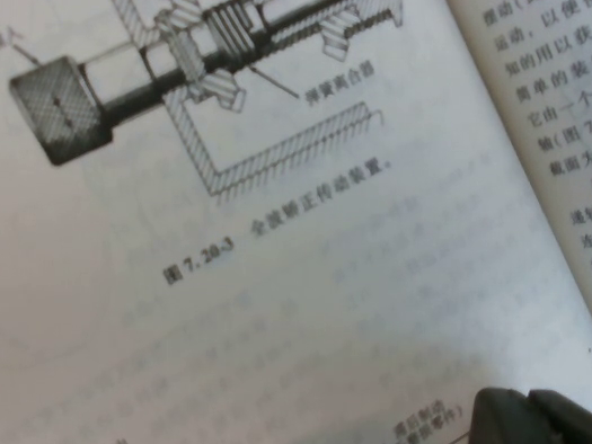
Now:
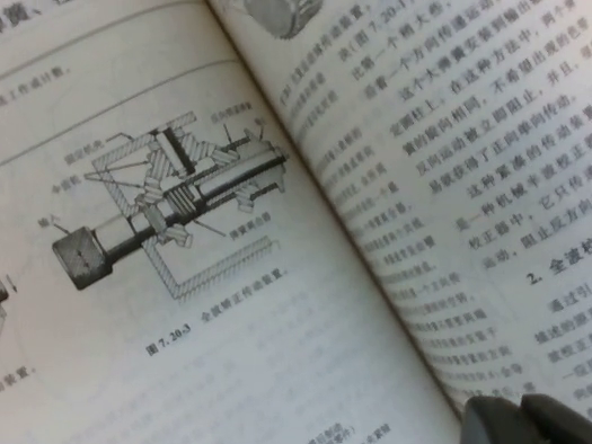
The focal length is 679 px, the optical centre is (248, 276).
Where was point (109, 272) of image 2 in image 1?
[107, 140]
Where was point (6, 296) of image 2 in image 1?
out of view
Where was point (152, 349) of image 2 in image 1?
[173, 275]
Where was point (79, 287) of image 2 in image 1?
[54, 161]
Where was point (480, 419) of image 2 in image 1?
on the gripper
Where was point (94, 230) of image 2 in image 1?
[83, 64]
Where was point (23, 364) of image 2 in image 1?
out of view
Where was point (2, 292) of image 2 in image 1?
out of view
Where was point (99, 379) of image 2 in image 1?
[85, 317]
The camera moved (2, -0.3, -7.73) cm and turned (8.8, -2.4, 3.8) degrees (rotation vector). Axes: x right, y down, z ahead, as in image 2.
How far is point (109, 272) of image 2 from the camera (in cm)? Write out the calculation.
Same point in image 1: (107, 140)
Lens distortion: small
With the camera's turn undone = (107, 140) rotated by (-8.8, 2.4, -3.8) degrees = (134, 255)
Parallax in x = 134 - 109 = 25 px
Pixels from centre = 134 - 248 = -114 px
Depth = (focal length × move right - pixels from centre × move ahead) / parallax = (679 × 2 - (-114) × (-7.73)) / 25 = (1358 - 881.22) / 25 = 476.78 / 25 = 19.1 cm
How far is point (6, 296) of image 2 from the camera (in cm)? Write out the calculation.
Same point in image 1: out of view, so can't triangulate
Depth by eye ≈ 18.5 cm
